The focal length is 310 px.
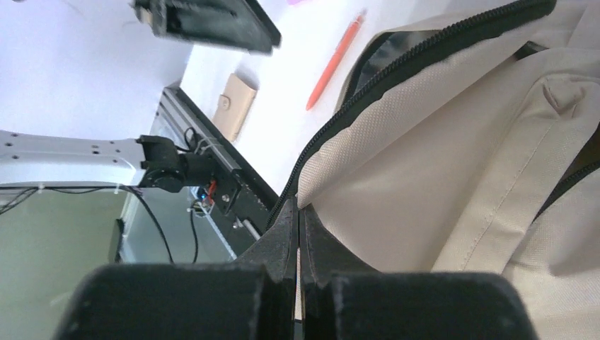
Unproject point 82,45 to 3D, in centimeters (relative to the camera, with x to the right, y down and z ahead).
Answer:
(-45.5, -25.7, 62.3)

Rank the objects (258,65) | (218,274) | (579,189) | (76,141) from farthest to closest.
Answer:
(258,65) → (76,141) → (579,189) → (218,274)

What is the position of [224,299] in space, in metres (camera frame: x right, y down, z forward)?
(-0.008, 0.013, 0.031)

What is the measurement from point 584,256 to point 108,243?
1212 millimetres

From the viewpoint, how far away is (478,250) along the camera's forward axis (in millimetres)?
238

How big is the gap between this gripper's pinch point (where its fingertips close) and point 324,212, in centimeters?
1.6

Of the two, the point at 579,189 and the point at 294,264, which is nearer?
the point at 294,264

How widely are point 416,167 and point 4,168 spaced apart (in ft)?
1.545

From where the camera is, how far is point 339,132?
0.136m

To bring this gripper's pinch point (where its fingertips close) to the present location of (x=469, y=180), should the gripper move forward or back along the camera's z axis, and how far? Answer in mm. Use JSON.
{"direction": "forward", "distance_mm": 81}

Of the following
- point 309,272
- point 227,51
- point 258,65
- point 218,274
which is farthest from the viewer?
point 227,51

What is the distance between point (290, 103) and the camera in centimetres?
48.4

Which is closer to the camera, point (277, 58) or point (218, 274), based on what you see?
point (218, 274)

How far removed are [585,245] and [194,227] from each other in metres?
0.620

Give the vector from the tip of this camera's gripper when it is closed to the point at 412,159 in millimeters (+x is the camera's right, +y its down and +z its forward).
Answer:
(69, -23, 38)

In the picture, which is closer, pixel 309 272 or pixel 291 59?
pixel 309 272

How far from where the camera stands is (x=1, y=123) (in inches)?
24.22

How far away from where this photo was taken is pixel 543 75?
22.8 cm

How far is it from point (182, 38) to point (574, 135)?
0.297m

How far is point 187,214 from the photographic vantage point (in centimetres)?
67.3

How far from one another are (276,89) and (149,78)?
0.420 meters

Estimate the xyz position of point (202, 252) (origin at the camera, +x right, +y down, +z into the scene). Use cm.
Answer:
(-20.7, 17.0, 62.9)

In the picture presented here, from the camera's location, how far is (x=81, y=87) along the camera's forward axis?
0.666 meters

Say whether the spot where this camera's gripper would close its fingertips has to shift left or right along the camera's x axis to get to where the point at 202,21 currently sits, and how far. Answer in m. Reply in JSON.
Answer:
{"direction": "left", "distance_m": 0.075}

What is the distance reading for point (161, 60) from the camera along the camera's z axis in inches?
29.04

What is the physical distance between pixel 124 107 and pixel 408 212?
77.2 centimetres

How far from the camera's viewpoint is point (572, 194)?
21.7cm
